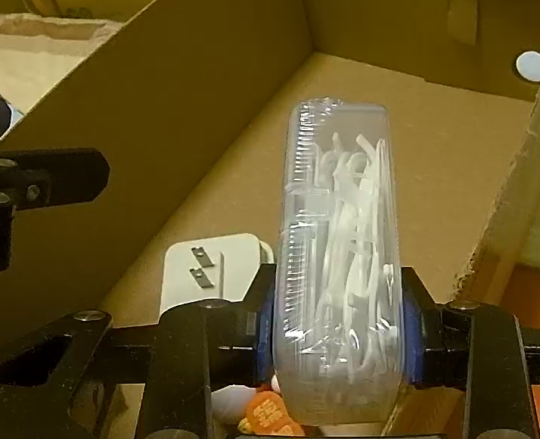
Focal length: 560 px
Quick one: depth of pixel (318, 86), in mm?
416 mm from the camera.
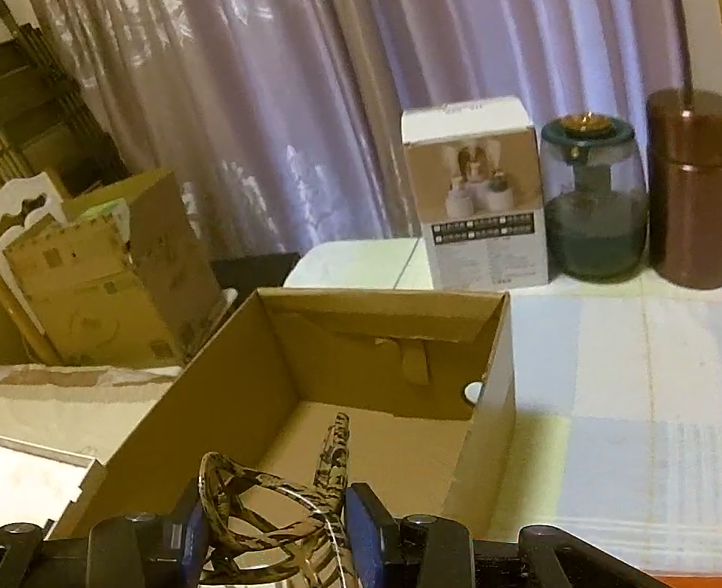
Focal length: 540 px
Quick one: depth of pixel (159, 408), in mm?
358 mm from the camera.
